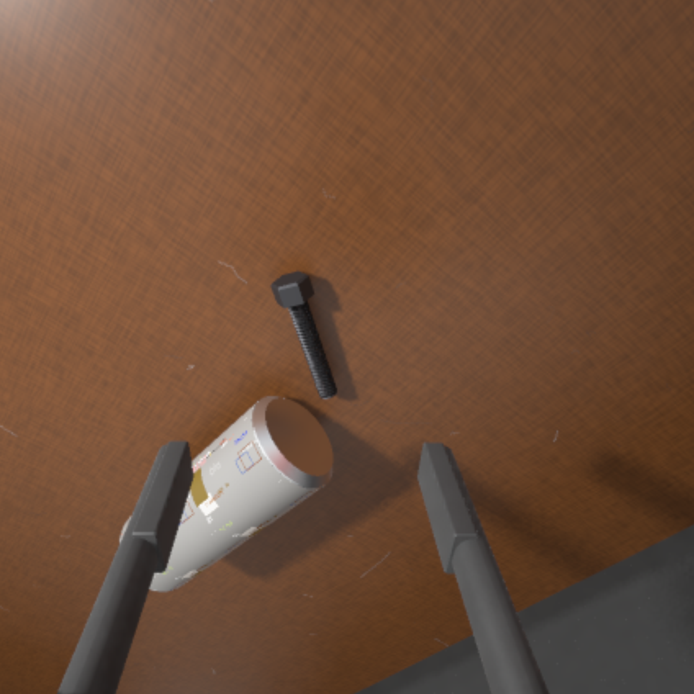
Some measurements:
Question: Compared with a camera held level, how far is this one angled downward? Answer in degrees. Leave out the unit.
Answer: 60

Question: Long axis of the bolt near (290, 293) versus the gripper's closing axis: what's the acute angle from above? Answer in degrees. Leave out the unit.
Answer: 73

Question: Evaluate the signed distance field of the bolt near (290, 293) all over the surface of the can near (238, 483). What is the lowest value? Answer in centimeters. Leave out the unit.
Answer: 1.4

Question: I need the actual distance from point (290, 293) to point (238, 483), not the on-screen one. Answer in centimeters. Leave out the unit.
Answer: 9.2

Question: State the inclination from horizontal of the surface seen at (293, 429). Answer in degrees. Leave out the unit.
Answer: 90

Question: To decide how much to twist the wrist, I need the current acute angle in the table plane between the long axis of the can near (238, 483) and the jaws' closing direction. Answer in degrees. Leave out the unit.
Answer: 48

